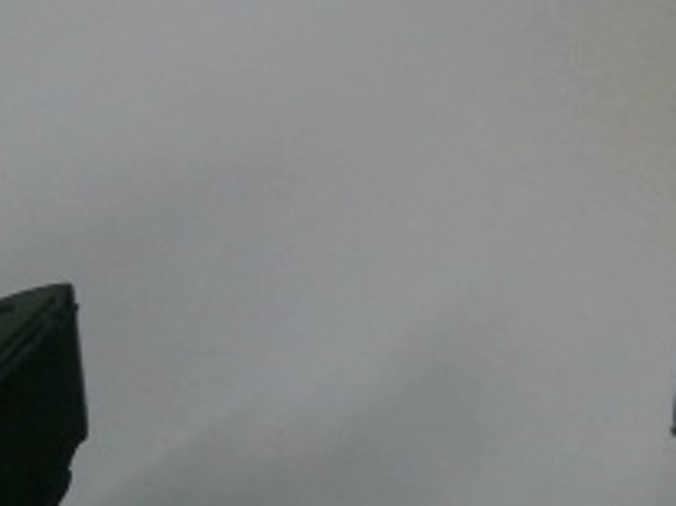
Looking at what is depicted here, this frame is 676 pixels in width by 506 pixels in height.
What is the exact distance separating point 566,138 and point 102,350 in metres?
0.136

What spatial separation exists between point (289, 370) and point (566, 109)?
4.71 inches

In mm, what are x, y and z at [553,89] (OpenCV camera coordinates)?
(63, -48, 214)

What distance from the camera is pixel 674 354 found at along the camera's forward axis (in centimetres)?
16.0

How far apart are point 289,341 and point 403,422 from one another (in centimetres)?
2.9

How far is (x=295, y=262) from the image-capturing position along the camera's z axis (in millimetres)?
161

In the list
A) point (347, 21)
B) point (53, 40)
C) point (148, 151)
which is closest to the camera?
point (148, 151)

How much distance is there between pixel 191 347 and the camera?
0.473ft

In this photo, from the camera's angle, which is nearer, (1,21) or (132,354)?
(132,354)

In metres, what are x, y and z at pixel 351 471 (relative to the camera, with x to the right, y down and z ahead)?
(0.002, 0.041, 0.133)

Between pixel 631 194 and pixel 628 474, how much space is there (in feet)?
0.263

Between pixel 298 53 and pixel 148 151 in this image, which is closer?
pixel 148 151

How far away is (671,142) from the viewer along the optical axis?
0.206 m

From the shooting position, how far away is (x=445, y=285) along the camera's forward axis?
0.163 metres

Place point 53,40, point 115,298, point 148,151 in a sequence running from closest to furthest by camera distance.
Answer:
1. point 115,298
2. point 148,151
3. point 53,40

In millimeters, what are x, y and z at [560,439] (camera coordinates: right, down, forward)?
(44, 37, 143)

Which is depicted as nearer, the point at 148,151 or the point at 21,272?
the point at 21,272

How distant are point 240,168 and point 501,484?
9.6cm

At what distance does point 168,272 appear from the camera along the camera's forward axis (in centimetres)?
15.5

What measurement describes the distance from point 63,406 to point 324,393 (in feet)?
0.208

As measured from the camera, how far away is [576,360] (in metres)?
0.155

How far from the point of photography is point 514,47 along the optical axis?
0.739 ft

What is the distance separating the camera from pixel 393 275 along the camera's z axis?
163mm
